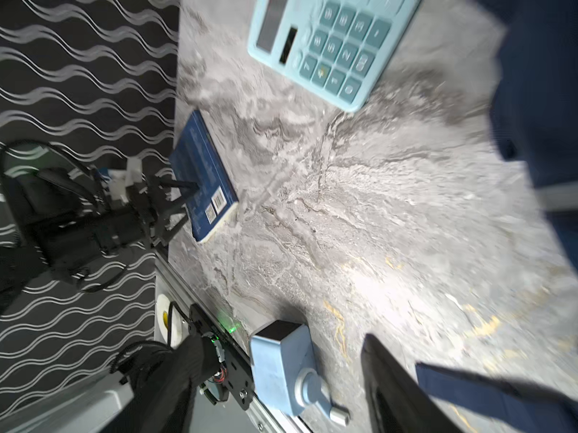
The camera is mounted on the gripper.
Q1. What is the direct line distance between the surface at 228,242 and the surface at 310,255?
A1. Approximately 164 millimeters.

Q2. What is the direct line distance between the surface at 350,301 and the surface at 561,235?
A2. Approximately 171 millimeters.

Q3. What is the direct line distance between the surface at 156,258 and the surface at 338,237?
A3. Approximately 532 millimeters.

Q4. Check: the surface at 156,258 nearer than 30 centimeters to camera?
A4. No.

